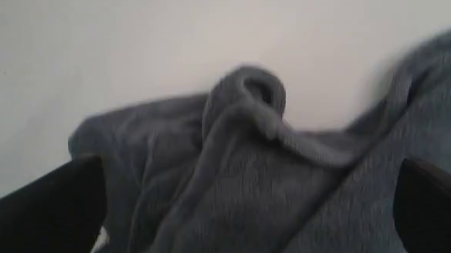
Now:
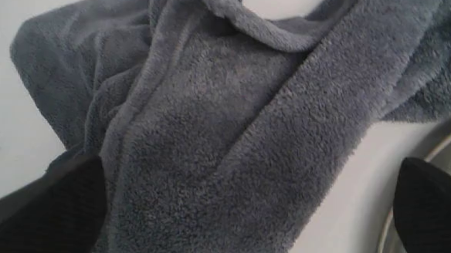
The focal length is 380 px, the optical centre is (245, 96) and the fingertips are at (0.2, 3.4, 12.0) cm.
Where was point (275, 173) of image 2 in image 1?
out of view
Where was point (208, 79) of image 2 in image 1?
[254, 187]
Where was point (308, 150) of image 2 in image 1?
out of view
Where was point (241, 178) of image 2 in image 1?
out of view
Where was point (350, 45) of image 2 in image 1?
[390, 168]
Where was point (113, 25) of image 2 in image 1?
[165, 126]
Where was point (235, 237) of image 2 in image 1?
out of view
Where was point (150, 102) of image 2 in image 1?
[199, 205]
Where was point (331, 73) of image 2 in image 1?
[374, 192]
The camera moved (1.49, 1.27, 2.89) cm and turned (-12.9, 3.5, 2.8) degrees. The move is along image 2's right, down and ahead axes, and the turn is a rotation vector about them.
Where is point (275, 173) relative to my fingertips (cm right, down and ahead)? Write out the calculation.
Same point in image 1: out of view, so can't triangulate
Depth ≈ 20.7 cm
Right of the camera = (x - centre x) × depth / focal length = (275 - 245) × 20.7 / 380 = 1.6 cm
Down from the camera = (y - centre y) × depth / focal length = (173 - 96) × 20.7 / 380 = 4.2 cm
From the fingertips = (right, down, depth) - fingertips = (1.6, 4.2, 20.7) - (0.2, 3.4, 12.0) = (1.4, 0.8, 8.7) cm
Between the fingers? no
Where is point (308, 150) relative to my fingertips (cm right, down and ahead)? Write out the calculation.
Same point in image 1: out of view, so can't triangulate
Depth ≈ 20.3 cm
Right of the camera = (x - centre x) × depth / focal length = (308 - 245) × 20.3 / 380 = 3.4 cm
Down from the camera = (y - centre y) × depth / focal length = (150 - 96) × 20.3 / 380 = 2.9 cm
From the fingertips = (right, down, depth) - fingertips = (3.4, 2.9, 20.3) - (0.2, 3.4, 12.0) = (3.2, -0.5, 8.3) cm
Between the fingers? no
